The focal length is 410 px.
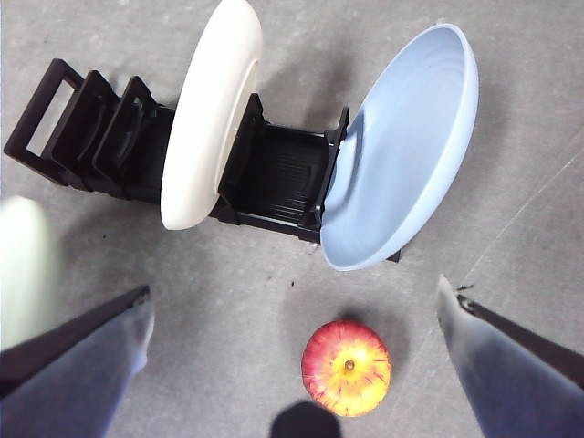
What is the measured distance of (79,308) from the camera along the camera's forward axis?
42.1 centimetres

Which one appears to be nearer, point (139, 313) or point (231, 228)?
point (139, 313)

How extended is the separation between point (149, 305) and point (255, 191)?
1.022ft

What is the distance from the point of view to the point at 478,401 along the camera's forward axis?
10.9cm

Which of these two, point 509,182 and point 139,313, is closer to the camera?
point 139,313

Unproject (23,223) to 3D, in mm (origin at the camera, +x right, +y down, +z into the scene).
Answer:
(-314, 6, 470)

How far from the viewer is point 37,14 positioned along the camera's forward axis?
59.1cm

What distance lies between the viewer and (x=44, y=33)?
574 mm

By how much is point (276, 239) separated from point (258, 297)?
6.0 centimetres

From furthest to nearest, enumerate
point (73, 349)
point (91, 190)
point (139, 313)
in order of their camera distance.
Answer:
point (91, 190) → point (139, 313) → point (73, 349)

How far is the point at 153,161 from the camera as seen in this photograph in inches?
18.38

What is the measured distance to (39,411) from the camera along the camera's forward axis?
0.259 ft

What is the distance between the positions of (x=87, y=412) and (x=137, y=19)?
58.0 centimetres

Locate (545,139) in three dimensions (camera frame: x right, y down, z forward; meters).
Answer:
(0.240, -0.077, 0.404)

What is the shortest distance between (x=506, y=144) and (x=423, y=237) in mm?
127

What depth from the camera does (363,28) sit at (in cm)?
48.8

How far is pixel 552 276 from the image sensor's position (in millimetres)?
361

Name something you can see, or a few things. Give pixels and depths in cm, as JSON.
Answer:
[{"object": "rack", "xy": [274, 179], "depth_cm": 43.4}, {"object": "apple", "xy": [346, 366], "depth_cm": 31.1}]
